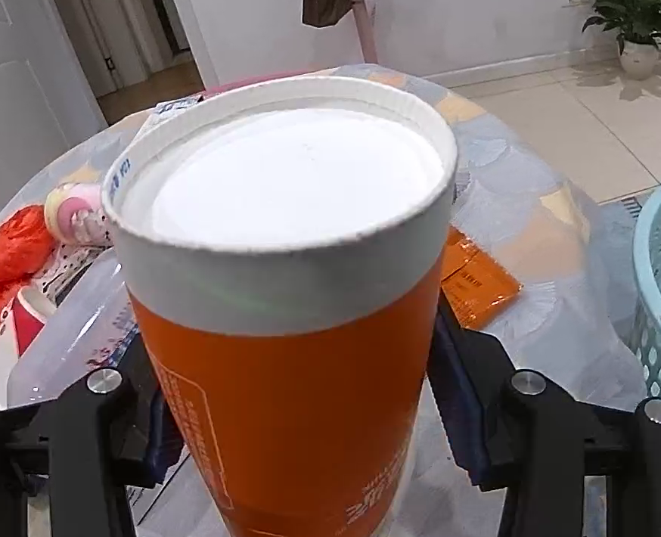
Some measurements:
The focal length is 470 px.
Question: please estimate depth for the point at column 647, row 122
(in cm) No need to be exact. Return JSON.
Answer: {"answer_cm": 137}

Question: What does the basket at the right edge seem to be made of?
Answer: It seems to be made of plastic.

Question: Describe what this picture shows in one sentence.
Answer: A black gripper is around a tall orange and white cup on a cluttered table with a patterned cover, with a tiled floor and a potted plant in the background.

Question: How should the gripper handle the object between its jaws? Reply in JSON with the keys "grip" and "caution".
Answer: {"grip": "close gently on both sides and keep it upright", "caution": "squeezing too hard could dent or crush the sides"}

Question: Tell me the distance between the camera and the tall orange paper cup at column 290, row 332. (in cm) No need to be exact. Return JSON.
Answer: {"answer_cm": 6}

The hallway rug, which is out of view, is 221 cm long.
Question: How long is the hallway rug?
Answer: The hallway rug is 221 cm long.

